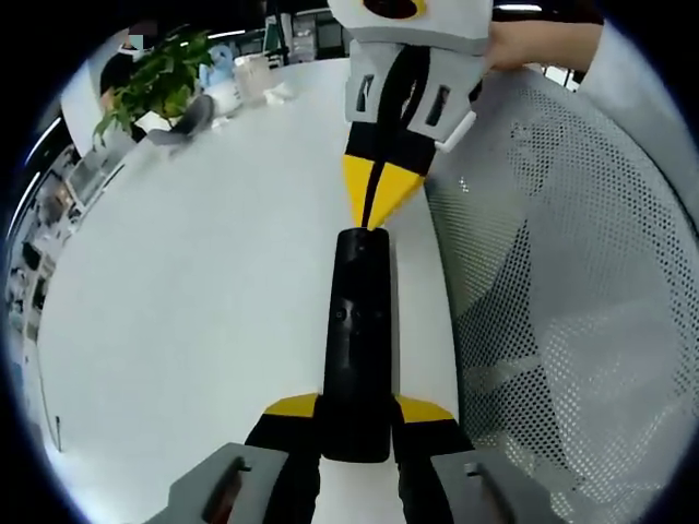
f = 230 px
Tell me how far into the scene the spot at (194, 424) sits, measured from the camera. In millimetres, please. Reply in plain English.

Close to 113 millimeters.

How far does the camera sit from the spot at (329, 288)? In millimetres, please. Reply in plain English.

It's about 165 millimeters away.

Is the spot at (267, 383) out past 200 millimeters from the camera?

no

For my depth test, please say which of the spot at (215, 299) and the spot at (270, 372) is the farther object. Reply in plain English.

The spot at (215, 299), I'd say.

Which one's nearer, the spot at (413, 423) or the spot at (353, 121)? Reply in plain English.

Closer: the spot at (413, 423)

